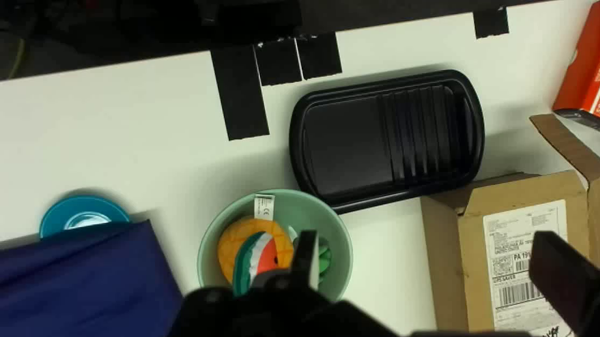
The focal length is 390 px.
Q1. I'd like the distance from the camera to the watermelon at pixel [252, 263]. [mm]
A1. Its depth is about 386 mm.

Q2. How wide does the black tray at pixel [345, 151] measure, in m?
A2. 0.154 m, roughly.

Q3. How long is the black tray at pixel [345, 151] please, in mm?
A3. About 256 mm.

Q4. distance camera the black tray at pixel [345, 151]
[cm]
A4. It's roughly 50.6 cm from the lens.

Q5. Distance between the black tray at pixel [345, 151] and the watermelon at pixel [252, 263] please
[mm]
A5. It comes to 195 mm.

